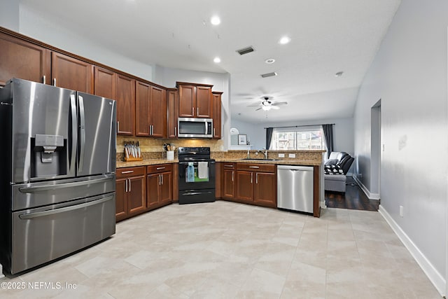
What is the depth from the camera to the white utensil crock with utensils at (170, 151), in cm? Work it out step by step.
Edges: (167, 143), (171, 160)
Actual size across the line of sight ≈ 37.5 cm
Apparent size = √((171 - 167)² + (160 - 143)²) = 17 px
Focal length ≈ 210 px
Depth = focal length · actual size / apparent size = 210 · 37.5 / 17 = 463.2 cm
